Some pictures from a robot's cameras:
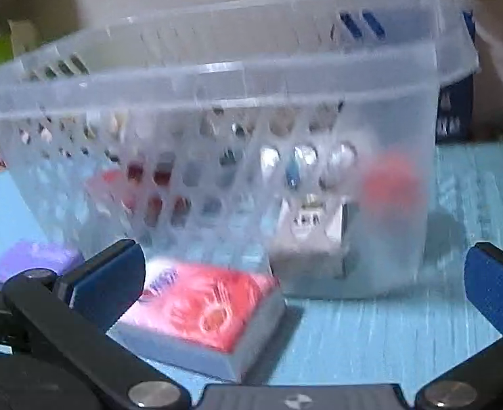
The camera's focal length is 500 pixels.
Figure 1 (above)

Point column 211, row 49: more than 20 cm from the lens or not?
yes
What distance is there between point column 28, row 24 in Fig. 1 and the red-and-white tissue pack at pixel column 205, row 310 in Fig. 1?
121 cm
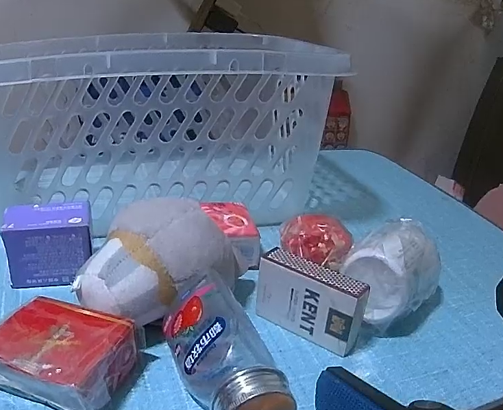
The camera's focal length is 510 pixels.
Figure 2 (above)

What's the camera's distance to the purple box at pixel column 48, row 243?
27 cm
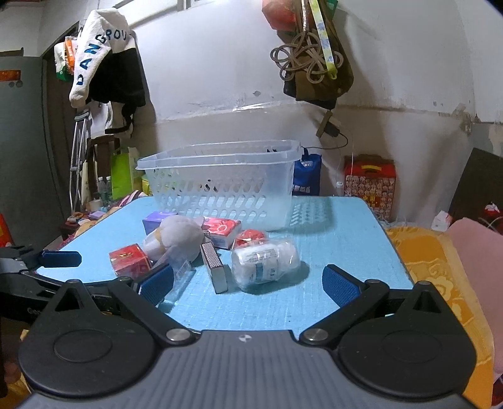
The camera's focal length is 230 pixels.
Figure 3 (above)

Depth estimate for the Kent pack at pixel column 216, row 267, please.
24 cm
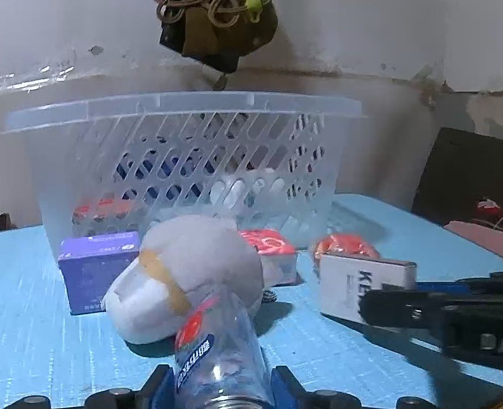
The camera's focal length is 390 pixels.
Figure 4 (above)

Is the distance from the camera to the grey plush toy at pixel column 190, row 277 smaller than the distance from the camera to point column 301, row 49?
yes
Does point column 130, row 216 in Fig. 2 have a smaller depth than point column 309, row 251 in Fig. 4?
yes
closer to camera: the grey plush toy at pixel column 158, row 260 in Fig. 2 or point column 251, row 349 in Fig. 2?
point column 251, row 349 in Fig. 2
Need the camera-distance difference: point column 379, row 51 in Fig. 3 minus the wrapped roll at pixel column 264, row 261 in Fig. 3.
55 cm
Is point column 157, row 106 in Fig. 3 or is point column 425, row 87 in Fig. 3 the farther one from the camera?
point column 157, row 106 in Fig. 3
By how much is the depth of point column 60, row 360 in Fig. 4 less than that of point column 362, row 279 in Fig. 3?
7 cm
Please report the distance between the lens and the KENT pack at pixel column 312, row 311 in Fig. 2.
25 cm
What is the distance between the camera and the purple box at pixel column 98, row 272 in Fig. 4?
21 cm
